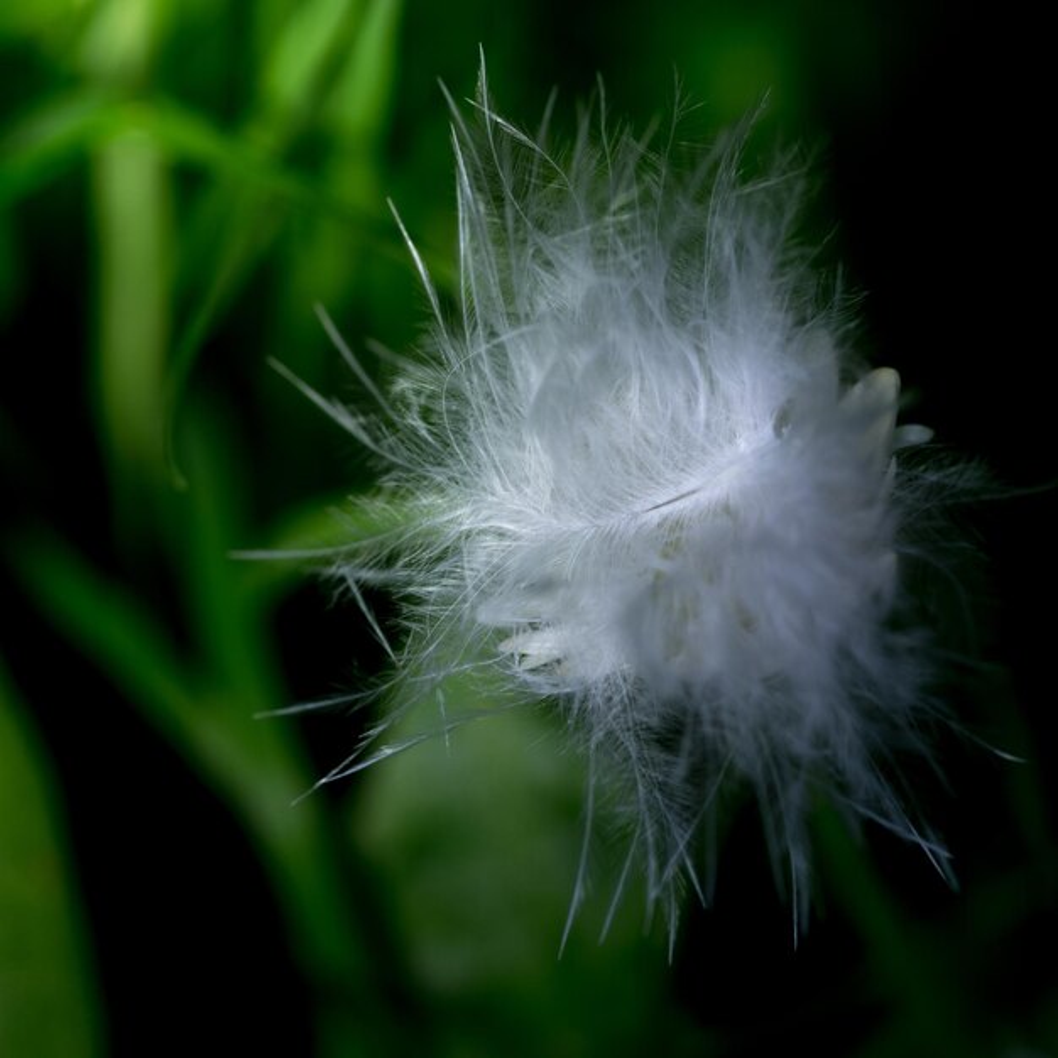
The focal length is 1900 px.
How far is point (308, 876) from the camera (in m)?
0.115
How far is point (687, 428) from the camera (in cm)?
9.2
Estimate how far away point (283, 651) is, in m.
0.128
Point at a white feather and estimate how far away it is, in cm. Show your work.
Location: (659, 492)
Opposite edges: (484, 87), (801, 905)
Apparent size = sqrt((801 - 484)**2 + (905 - 87)**2) = 877 px
Real size ~ 4.2 cm
Distance from the camera = focal length * real size / apparent size = 1900 * 4.2 / 877 = 9.1 cm
